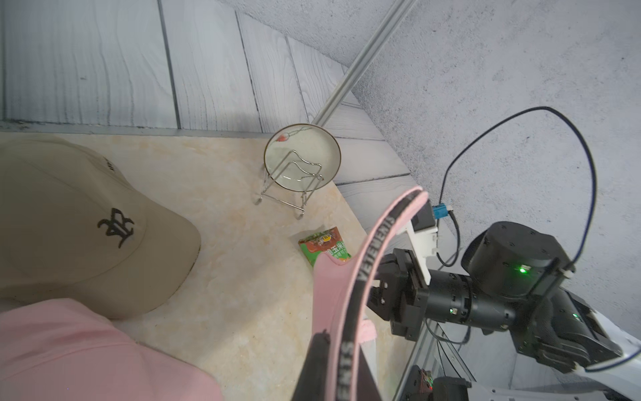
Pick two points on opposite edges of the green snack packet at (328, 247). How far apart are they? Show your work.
True span ≈ 10.1 cm
Edge pixels: (306, 257), (343, 241)
Span in the image = √((343 − 306)² + (257 − 241)²) = 40 px
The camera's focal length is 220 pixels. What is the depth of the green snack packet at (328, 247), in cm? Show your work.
Distance = focal length × true span ÷ span in the image = 220 × 10.1 ÷ 40 = 55.5 cm
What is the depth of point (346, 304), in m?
0.068
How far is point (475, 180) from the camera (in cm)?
59.1
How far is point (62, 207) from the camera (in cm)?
23.5
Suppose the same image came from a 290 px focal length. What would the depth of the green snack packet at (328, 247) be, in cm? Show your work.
Distance = focal length × true span ÷ span in the image = 290 × 10.1 ÷ 40 = 73.2 cm
